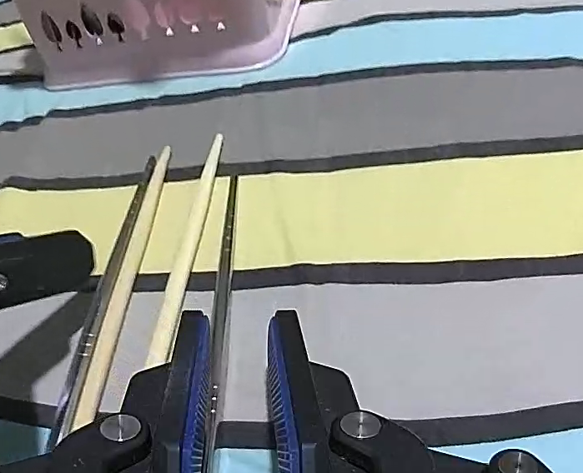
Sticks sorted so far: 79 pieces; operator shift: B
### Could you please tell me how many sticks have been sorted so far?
79 pieces

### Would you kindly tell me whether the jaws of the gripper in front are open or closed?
The jaws are open, with a gap between them.

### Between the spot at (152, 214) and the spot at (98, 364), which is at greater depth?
spot at (152, 214)

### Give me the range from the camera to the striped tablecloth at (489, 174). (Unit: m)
0.17

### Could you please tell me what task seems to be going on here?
The gripper seems to be about to pick up one of the thin sticks.

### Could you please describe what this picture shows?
A black and blue robot gripper is positioned over a striped cloth with two pale sticks and two dark metallic sticks lying on it, near a pinkish plastic container with cut-out holes and part of another black device at the left.

